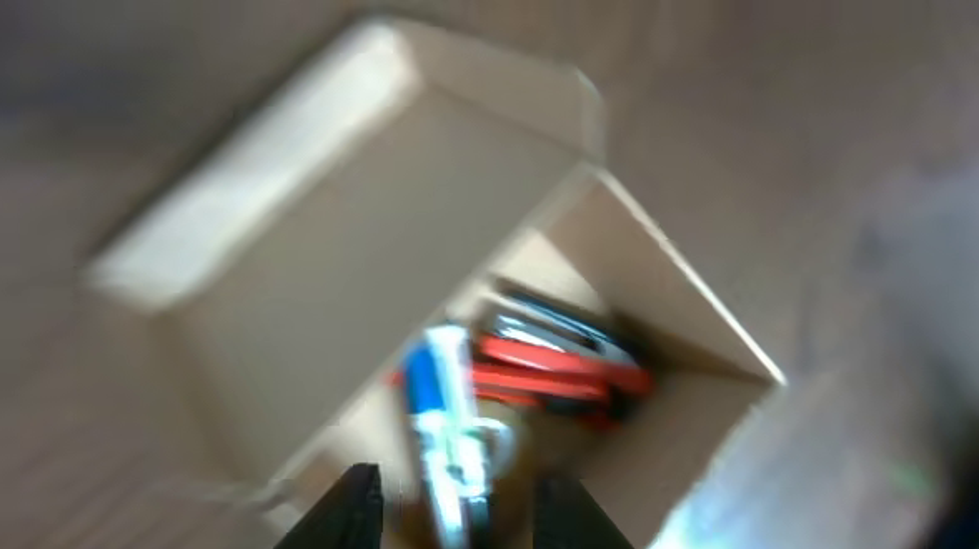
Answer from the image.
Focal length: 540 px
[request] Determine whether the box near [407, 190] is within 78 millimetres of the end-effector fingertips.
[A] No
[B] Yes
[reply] A
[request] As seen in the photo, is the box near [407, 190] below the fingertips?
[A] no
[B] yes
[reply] A
